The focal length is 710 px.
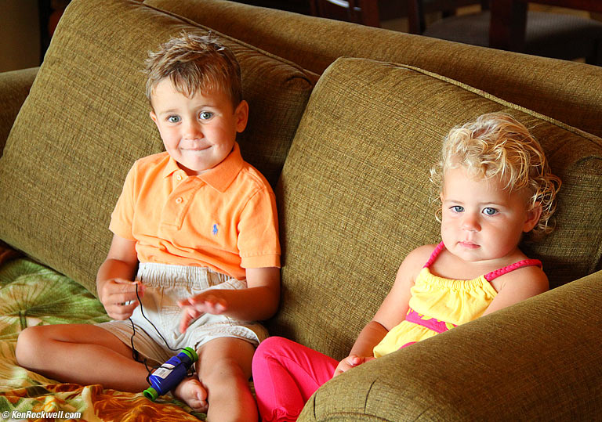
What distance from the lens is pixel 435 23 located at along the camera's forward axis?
128 inches

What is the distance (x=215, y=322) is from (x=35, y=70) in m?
1.17

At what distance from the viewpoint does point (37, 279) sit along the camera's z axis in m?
1.87

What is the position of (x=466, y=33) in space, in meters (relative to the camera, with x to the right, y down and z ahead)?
(0.71, -0.76, 3.04)

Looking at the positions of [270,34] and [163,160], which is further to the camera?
[270,34]

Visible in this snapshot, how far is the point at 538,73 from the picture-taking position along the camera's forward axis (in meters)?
1.52

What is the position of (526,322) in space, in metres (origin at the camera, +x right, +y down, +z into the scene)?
(0.30, 0.15, 0.96)

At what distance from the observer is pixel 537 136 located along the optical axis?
126 centimetres

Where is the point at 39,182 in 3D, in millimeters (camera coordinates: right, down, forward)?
(-692, -75, 1880)

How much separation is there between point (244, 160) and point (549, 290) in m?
0.77

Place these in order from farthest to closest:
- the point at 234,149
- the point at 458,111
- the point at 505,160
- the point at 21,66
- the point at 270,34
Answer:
the point at 21,66 > the point at 270,34 > the point at 234,149 > the point at 458,111 > the point at 505,160

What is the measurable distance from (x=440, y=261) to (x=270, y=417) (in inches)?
16.7

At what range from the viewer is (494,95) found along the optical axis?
149 cm

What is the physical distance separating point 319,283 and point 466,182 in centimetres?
42

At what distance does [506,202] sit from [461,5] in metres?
2.47

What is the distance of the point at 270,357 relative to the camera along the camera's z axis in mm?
1377

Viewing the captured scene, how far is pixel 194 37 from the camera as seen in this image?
162 cm

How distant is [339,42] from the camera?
6.23 ft

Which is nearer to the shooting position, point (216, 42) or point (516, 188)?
point (516, 188)

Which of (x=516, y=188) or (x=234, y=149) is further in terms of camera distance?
(x=234, y=149)

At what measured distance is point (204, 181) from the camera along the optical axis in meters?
1.58

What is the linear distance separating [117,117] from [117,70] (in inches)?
5.0

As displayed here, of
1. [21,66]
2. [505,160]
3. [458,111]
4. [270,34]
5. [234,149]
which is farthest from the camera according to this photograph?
[21,66]
